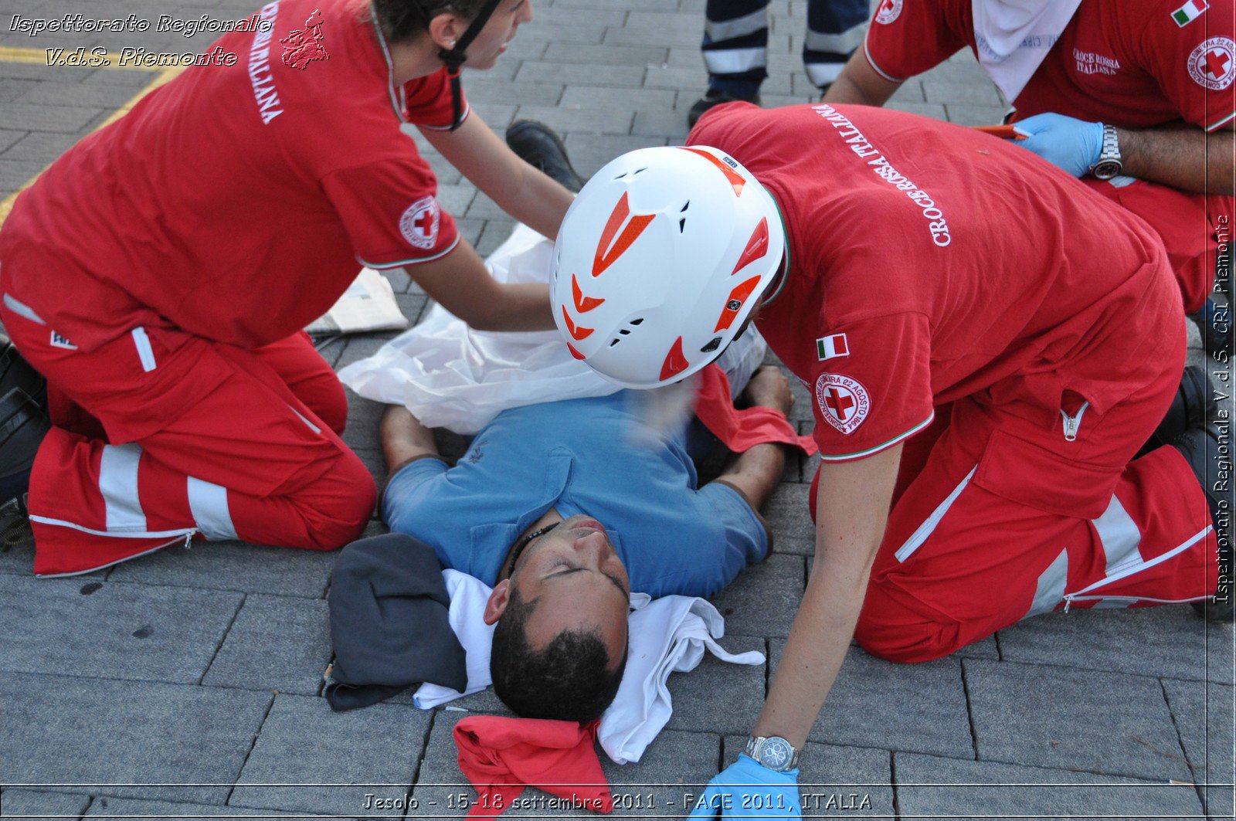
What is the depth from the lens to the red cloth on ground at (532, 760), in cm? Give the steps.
Opposite edges: (459, 768), (598, 761)
Physical size across the view ≈ 34.9 cm
Apparent size = √((598 - 459)² + (768 - 761)²) = 139 px
Focal length ≈ 960 px
Distance = focal length · physical size / apparent size = 960 · 34.9 / 139 = 241.0 cm
